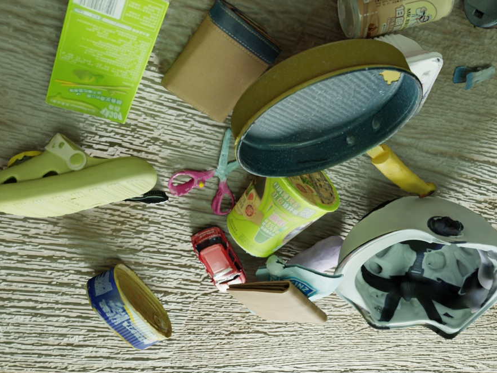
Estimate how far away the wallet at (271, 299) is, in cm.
73.5
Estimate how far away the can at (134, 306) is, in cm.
73.3
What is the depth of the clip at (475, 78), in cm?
68.8
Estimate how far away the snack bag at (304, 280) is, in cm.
75.8
